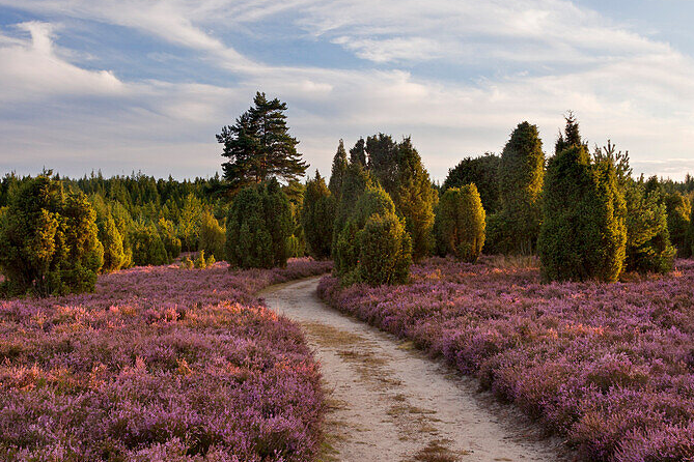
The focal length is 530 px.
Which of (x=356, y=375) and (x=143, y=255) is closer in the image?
(x=356, y=375)

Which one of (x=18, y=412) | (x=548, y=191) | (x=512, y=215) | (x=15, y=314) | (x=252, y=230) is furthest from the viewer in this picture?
(x=512, y=215)

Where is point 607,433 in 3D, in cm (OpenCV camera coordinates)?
(310, 241, 697)

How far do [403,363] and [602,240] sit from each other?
12.1 meters

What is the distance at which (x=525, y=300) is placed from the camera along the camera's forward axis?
16.2 metres

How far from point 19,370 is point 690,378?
988 cm

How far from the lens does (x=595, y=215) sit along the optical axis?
20.8 m

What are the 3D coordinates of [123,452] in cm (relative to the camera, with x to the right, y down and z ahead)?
(-229, 225, 551)

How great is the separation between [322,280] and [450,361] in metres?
14.9

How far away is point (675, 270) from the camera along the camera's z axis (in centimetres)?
2494

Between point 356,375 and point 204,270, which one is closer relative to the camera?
point 356,375

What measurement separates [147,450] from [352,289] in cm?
1596

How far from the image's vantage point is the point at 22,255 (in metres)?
17.0

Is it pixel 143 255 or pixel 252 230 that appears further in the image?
pixel 143 255

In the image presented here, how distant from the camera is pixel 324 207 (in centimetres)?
4018

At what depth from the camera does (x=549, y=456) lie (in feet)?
24.4

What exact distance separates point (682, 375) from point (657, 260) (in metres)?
16.8

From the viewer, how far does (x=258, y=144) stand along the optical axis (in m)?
47.8

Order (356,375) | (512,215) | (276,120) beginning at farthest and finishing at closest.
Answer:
(276,120)
(512,215)
(356,375)

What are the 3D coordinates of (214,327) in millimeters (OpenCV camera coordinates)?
(-3121, 2234, 12445)

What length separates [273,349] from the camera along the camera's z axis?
1051 centimetres

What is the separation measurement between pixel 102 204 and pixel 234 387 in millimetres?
45778

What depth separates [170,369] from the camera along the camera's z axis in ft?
29.0
